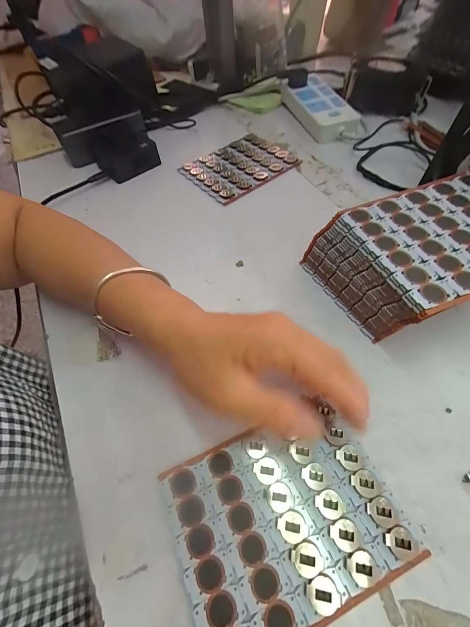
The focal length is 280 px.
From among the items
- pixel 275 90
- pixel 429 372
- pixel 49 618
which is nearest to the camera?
pixel 49 618

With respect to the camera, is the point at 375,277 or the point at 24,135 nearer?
the point at 375,277

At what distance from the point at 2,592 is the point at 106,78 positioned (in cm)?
54.6

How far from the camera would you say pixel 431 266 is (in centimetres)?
21.2

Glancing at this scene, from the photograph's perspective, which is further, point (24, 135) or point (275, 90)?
point (275, 90)

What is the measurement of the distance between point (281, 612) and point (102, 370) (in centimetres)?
21.7

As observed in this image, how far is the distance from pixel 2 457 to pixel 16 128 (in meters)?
0.55

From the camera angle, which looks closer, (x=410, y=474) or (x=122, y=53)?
(x=410, y=474)

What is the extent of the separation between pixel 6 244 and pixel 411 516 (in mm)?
373

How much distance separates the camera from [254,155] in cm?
42.3

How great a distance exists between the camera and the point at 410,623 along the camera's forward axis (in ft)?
0.54

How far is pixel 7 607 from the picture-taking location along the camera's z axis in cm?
15.3

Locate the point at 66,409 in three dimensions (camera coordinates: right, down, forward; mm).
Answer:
(-149, 86, 246)

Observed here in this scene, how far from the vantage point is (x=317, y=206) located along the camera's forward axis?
1.321 feet

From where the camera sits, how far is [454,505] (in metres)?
0.19

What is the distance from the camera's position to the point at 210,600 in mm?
171

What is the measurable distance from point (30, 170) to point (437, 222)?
567 millimetres

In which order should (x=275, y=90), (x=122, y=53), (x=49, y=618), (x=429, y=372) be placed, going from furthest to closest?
(x=275, y=90), (x=122, y=53), (x=429, y=372), (x=49, y=618)

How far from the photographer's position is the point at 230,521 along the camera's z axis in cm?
19.2

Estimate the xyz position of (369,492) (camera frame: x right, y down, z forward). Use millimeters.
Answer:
(95, 126, 195)

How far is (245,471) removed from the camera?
0.679 feet

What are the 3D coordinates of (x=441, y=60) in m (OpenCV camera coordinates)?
(0.340, -0.416, 0.455)

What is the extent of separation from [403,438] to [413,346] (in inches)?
3.29
